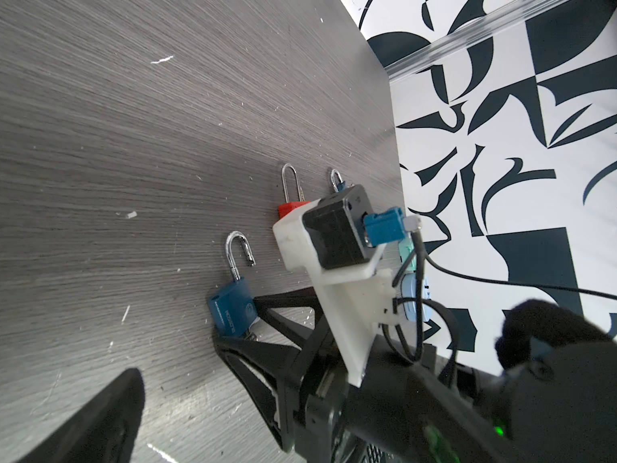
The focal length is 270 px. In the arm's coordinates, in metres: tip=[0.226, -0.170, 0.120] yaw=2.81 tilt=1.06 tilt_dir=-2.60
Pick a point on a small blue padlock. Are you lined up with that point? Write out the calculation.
Small blue padlock: pixel (233, 309)
Going straight down, the gripper lands at: (130, 355)
Offset right in the image ≈ 0.072 m
Offset up in the image ≈ 0.026 m
Image right, in the arm's axes = (cos(yaw), sin(yaw)) = (cos(2.81), sin(2.81)) = (-0.946, 0.326)
Image up, in the arm's axes = (-sin(yaw), cos(yaw)) = (-0.326, -0.946)
Move = offset right × image right + offset up × image up = 0.072 × (-0.946, 0.326) + 0.026 × (-0.326, -0.946) = (-0.077, -0.001) m
Goal = tip + move = (0.226, -0.170) + (-0.077, -0.001) = (0.149, -0.171) m
Length of the move = √((-0.077)² + (-0.001)²) = 0.077 m
Lined up (within 0.02 m)? 0.077 ≥ 0.02, so no
